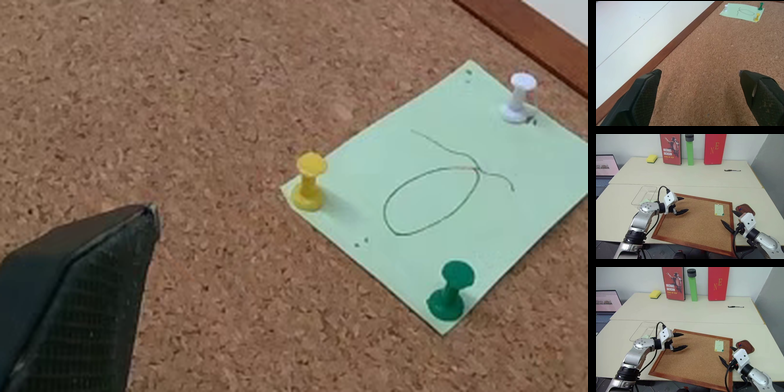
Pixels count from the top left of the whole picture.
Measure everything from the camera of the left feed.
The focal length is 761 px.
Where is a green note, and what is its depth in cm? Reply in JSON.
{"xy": [449, 194], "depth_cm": 18.0}
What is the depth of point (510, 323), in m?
0.159
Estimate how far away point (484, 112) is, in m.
0.202
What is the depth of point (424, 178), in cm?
18.2
